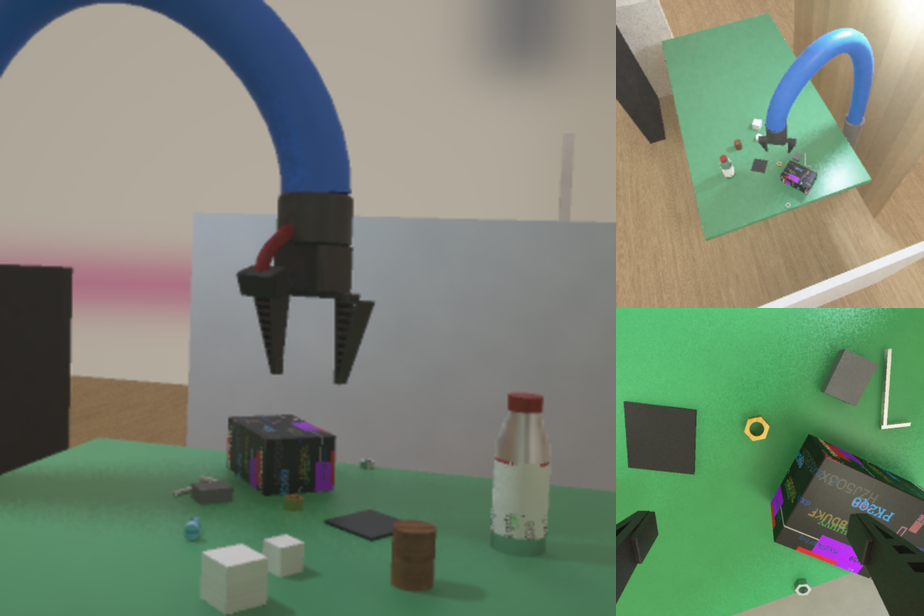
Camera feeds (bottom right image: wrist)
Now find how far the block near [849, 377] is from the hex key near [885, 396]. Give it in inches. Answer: 1.6
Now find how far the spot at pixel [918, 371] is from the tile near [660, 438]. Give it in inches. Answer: 8.9
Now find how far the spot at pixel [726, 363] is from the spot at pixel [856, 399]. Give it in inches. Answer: 4.3
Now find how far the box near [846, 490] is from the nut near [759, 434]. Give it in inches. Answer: 3.3
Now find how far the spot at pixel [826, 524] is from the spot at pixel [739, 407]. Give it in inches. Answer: 4.7
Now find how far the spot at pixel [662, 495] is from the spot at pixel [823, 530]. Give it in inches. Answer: 6.1
